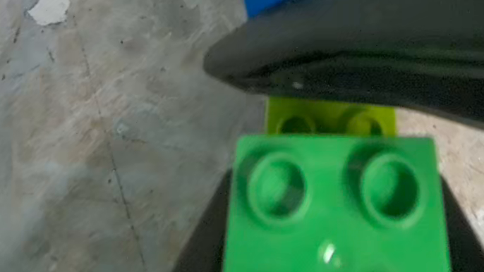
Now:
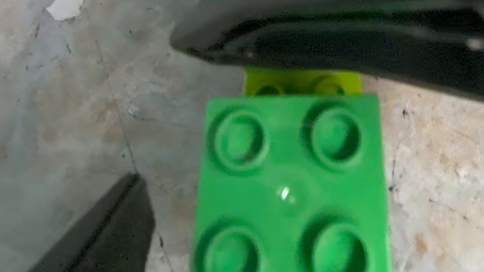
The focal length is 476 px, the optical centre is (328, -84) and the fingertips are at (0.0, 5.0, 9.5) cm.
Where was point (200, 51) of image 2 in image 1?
[236, 77]
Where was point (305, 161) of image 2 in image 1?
[352, 217]
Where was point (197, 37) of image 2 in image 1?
[240, 63]
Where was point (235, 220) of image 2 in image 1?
out of view
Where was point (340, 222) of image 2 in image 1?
out of view
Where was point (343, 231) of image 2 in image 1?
out of view
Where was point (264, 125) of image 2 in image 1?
[305, 171]
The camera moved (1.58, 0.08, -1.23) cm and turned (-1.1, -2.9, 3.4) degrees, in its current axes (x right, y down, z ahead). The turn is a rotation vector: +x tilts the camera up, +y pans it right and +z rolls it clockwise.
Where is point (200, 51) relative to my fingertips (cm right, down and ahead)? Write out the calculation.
Match in image 1: (236, 77)
Lens distortion: small
With the camera's turn undone = (236, 77) rotated by (1.1, 2.9, -3.4) degrees = (271, 70)
Shift in x = 271 − 200 = 71 px
Pixels from centre = 271 − 328 = -57 px
Depth = (focal length × move right − pixels from centre × move ahead) / shift = (476 × 1.58 − (-57) × (-1.23)) / 71 = (752.08 − 70.11) / 71 = 681.97 / 71 = 9.6 cm
Right of the camera ≈ -2.6 cm
Down from the camera ≈ 2.5 cm
Offset = (right, down, depth) − fingertips = (-2.6, 2.5, 9.6) − (0.0, 5.0, 9.5) = (-2.6, -2.5, 0.1) cm
Is that point where the fingertips would close? no
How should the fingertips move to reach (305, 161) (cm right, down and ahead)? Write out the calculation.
Match in image 1: (352, 217)
Lens distortion: small
With the camera's turn undone = (352, 217) rotated by (1.1, 2.9, -3.4) degrees = (393, 203)
Shift in x = 393 − 305 = 88 px
Pixels from centre = 393 − 328 = 65 px
Depth = (focal length × move right − pixels from centre × move ahead) / shift = (476 × 1.58 − 65 × (-1.23)) / 88 = (752.08 − (-79.95)) / 88 = 832.03 / 88 = 9.5 cm
Right of the camera ≈ -0.5 cm
Down from the camera ≈ 4.6 cm
Offset = (right, down, depth) − fingertips = (-0.5, 4.6, 9.5) − (0.0, 5.0, 9.5) = (-0.5, -0.4, 0.0) cm
Is that point where the fingertips would close? yes
